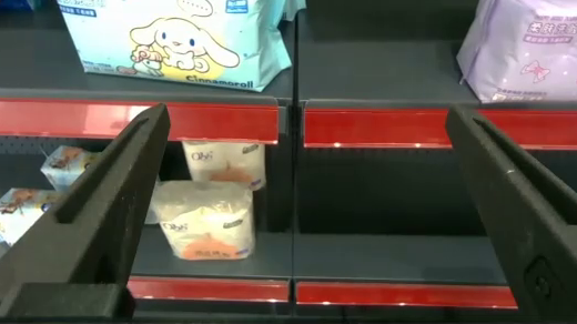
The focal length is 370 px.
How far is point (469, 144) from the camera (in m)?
0.11
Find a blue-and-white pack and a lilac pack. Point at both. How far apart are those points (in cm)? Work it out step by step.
Blue-and-white pack: at (173, 20), depth ≈ 32.9 cm
Lilac pack: at (550, 47), depth ≈ 31.2 cm
Offset in the image plane ≈ 33.0 cm
Depth offset = 32.9 - 31.2 = 1.7 cm
Distance = √(offset in the image plane² + depth offset²) = √(33.0² + 1.7²) = 33.0 cm
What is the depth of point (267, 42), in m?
0.36
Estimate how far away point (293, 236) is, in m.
0.70
